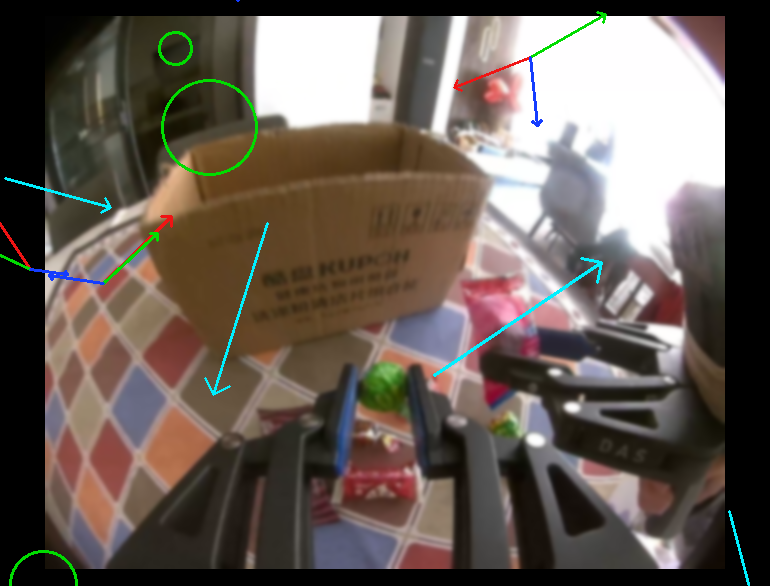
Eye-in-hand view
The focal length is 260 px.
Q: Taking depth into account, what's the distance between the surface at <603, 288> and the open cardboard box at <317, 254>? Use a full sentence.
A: The direct distance between the surface at <603, 288> and the open cardboard box at <317, 254> works out to 58.7 cm.
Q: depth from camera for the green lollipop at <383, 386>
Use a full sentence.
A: The distance between the lens and the green lollipop at <383, 386> is 11.4 cm.
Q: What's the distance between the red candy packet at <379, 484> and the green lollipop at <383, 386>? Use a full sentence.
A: From the red candy packet at <379, 484> to the green lollipop at <383, 386> it is 9.0 cm.
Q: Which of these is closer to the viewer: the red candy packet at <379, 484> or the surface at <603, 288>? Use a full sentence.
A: Weighing the red candy packet at <379, 484> against the surface at <603, 288> for camera distance, the nearer is the red candy packet at <379, 484>.
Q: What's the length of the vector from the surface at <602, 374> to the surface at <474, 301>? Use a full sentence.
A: The surface at <474, 301> lies at a distance from the surface at <602, 374> of about 26.1 cm.
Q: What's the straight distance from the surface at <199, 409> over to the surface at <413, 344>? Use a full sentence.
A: The actual distance between the surface at <199, 409> and the surface at <413, 344> is close to 20.9 cm.
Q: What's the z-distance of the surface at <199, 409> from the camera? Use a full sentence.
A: In this image, the depth of the surface at <199, 409> is roughly 17.3 cm.
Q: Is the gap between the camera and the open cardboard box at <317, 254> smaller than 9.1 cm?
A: No
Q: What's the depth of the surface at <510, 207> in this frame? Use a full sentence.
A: The camera is separated from the surface at <510, 207> by 210.2 cm.
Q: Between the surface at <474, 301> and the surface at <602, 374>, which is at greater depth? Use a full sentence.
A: From the camera's viewpoint, the farther of the surface at <474, 301> and the surface at <602, 374> is the surface at <602, 374>.
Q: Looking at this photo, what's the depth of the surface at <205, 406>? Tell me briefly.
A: The surface at <205, 406> is at a depth of 17.7 cm.
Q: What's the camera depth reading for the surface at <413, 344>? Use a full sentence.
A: From the viewpoint of this photo, the surface at <413, 344> is 24.4 cm away.
